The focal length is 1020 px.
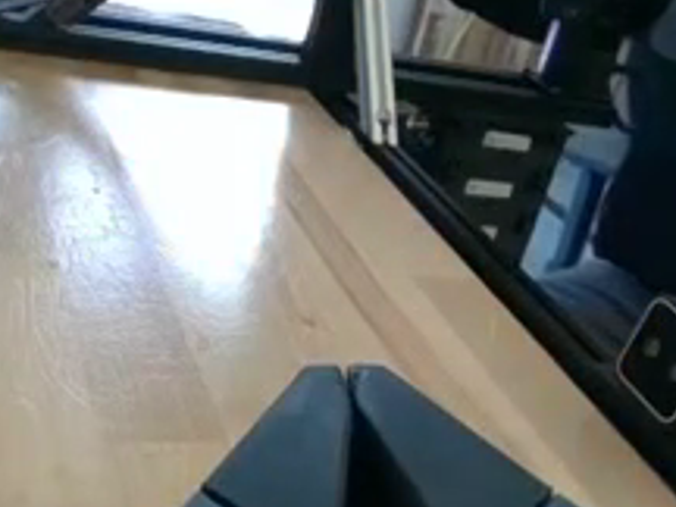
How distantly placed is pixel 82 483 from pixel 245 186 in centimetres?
28.9

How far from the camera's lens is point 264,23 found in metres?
0.866

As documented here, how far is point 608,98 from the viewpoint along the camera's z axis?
36.00 inches

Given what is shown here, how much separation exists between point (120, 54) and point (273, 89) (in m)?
0.122

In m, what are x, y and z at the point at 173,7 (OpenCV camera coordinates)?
(-0.140, -0.207, 0.841)

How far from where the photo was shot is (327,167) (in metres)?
0.666

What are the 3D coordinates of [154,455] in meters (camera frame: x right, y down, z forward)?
(-0.066, 0.072, 0.358)

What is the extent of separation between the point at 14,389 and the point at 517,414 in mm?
218

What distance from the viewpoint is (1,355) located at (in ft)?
1.263

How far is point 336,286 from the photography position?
516mm

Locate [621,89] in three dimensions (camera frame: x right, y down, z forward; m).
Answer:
(0.246, -0.145, 0.914)

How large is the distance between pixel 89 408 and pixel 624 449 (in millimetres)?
233

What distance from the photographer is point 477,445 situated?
3.36 inches

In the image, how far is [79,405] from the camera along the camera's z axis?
371mm

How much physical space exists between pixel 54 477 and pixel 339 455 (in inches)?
10.79

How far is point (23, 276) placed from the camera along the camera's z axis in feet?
1.440

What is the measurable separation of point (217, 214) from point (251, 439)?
47.4 cm

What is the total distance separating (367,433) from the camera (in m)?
0.088
